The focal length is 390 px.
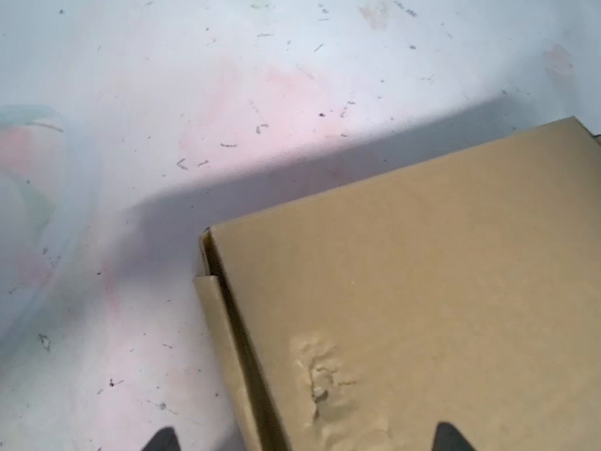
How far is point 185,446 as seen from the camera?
7.79 inches

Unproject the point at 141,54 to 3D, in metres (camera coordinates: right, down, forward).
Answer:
(-0.099, -0.099, 0.242)

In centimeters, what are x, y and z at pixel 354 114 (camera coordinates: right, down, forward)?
(3.8, -7.4, 28.1)

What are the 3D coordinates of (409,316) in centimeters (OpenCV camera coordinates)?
(4.9, 3.9, 17.9)

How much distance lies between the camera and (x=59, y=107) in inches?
8.62

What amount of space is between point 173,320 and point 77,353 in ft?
0.149

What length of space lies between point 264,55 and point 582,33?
1.146 feet

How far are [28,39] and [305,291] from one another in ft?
0.685

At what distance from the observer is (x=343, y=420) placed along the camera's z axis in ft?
0.509

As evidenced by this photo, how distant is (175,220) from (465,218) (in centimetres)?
16.1

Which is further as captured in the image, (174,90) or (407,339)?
(174,90)

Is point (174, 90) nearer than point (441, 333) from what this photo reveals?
No

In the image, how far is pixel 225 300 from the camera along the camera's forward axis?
170 millimetres

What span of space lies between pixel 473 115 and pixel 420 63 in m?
0.059

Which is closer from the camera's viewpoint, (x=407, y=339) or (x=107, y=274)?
(x=407, y=339)

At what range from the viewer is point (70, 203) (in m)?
0.209

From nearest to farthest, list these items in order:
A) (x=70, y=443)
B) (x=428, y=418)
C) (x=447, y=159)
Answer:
(x=428, y=418) → (x=70, y=443) → (x=447, y=159)

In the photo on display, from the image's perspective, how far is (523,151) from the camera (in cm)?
24.7

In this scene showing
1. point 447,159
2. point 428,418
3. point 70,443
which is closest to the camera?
point 428,418

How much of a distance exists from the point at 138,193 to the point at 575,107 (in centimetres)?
38.7

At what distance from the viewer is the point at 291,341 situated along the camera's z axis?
0.163 m

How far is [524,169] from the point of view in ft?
0.789

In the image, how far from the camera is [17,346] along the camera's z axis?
0.612 ft
